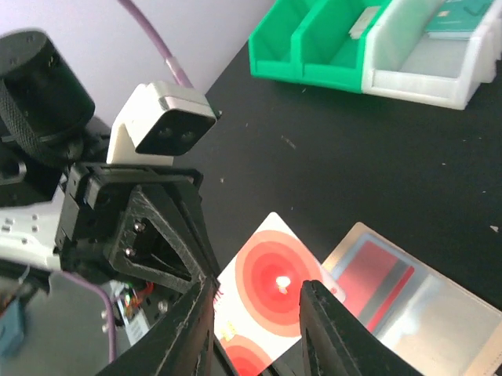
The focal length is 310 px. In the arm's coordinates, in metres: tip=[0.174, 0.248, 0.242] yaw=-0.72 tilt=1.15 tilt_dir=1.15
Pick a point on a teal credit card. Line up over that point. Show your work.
Teal credit card: pixel (457, 19)
Going straight down, the gripper lands at: (408, 361)
Offset right in the picture ~ 0.158 m
Offset up in the picture ~ 0.360 m
Picture right, in the arm's axes = (cos(yaw), sin(yaw)) = (cos(-0.72), sin(-0.72)) = (0.752, -0.659)
Picture up, in the arm's axes = (-sin(yaw), cos(yaw)) = (0.659, 0.752)
Move = offset right * picture right + offset up * picture up = 0.158 * (0.752, -0.659) + 0.360 * (0.659, 0.752) = (0.356, 0.167) m
New position = tip + move = (0.174, 0.248) + (0.356, 0.167) = (0.530, 0.415) m
Length of the move = sqrt(0.356**2 + 0.167**2) = 0.393 m
Lined up before the move (within 0.02 m)? 0.393 >= 0.02, so no
